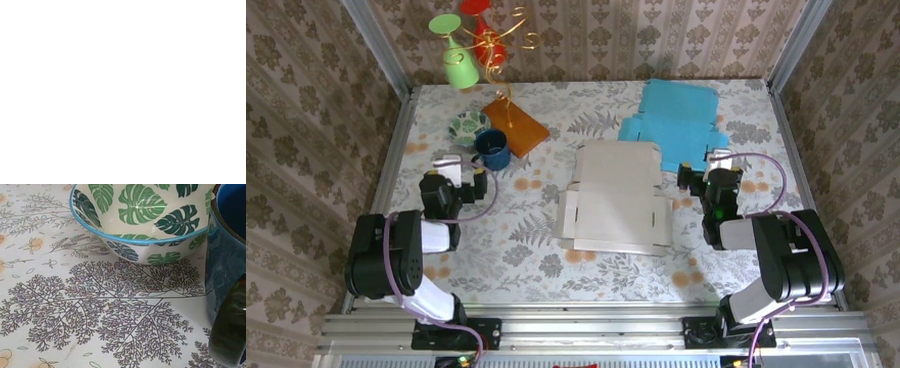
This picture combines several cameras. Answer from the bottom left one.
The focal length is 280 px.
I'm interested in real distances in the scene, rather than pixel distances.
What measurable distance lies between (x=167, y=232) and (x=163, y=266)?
0.035 meters

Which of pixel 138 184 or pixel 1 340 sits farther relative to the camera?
pixel 138 184

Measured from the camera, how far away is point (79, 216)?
0.655ft

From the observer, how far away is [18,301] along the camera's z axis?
22.5 centimetres

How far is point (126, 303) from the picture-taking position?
0.685ft

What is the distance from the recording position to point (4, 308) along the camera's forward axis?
0.729 feet

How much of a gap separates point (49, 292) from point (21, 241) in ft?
0.258

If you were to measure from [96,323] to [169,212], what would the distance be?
122 mm

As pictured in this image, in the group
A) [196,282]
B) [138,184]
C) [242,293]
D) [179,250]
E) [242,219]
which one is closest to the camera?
[242,293]

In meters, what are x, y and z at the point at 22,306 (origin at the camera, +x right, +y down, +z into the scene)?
(-0.076, 0.024, 0.220)

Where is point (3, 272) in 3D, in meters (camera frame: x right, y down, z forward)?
(-0.102, -0.003, 0.250)

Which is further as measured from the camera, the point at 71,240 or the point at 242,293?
the point at 71,240

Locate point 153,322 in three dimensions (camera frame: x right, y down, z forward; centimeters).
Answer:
(2.1, 3.2, 19.4)

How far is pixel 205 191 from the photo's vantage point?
0.232m

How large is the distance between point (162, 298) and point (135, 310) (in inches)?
0.86

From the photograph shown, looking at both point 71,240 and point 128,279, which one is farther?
point 71,240

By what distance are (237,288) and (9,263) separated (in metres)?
0.209

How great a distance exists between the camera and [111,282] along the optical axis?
0.740 feet

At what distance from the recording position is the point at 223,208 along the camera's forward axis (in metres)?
0.150

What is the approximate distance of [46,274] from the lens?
0.790 feet

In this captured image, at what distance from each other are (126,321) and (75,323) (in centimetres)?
3.6

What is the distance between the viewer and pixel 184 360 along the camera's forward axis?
0.562 ft

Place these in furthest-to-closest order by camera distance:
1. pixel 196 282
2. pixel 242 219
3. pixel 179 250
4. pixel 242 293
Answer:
1. pixel 196 282
2. pixel 179 250
3. pixel 242 219
4. pixel 242 293
